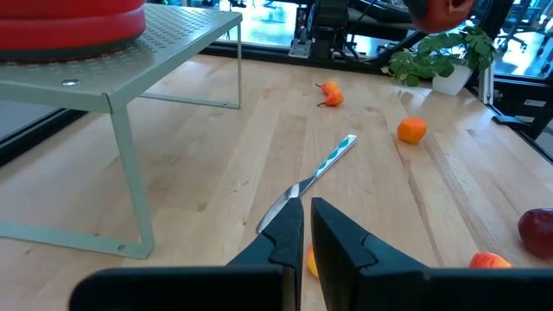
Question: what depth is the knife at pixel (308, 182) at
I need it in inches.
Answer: About 13.3 inches from the camera.

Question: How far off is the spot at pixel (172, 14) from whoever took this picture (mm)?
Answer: The depth is 361 millimeters.

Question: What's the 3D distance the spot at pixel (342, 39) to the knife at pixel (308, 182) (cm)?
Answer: That's roughly 52.1 centimeters.

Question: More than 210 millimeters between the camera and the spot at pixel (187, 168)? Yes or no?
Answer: Yes

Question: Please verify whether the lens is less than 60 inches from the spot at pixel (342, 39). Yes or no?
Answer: Yes

